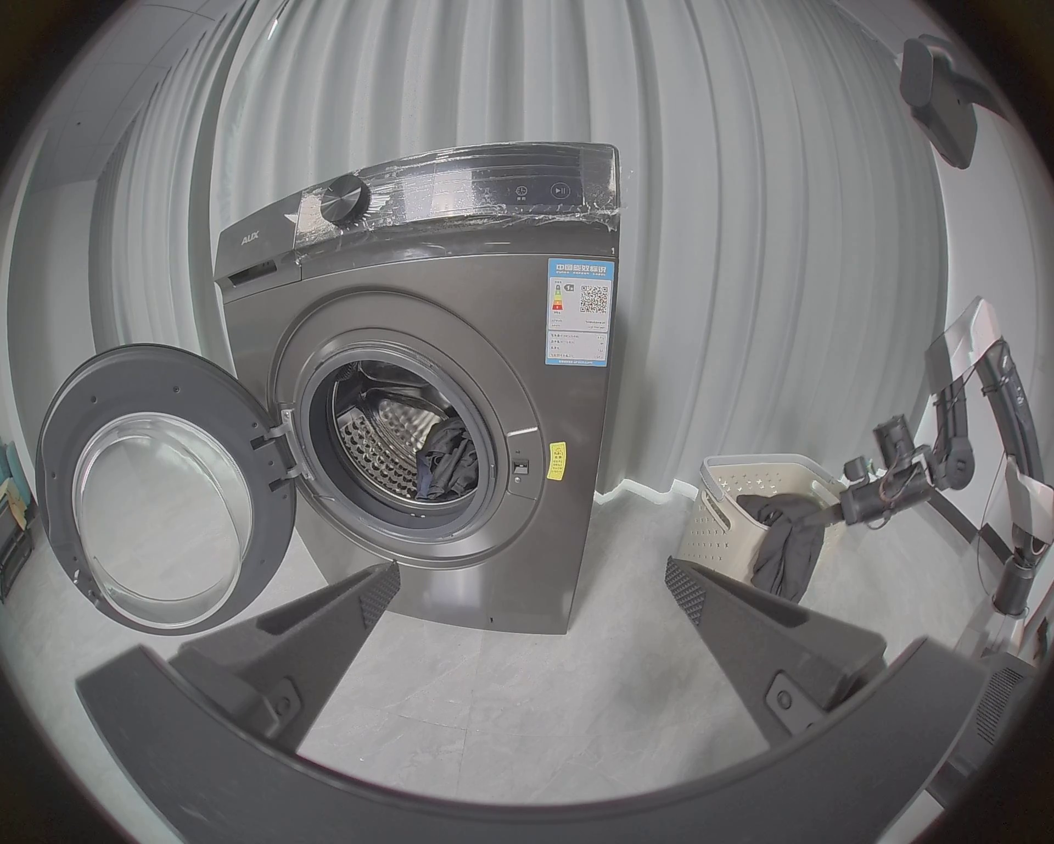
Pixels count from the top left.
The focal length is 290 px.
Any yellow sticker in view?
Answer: Yep
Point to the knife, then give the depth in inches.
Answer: I can't spot any knife.
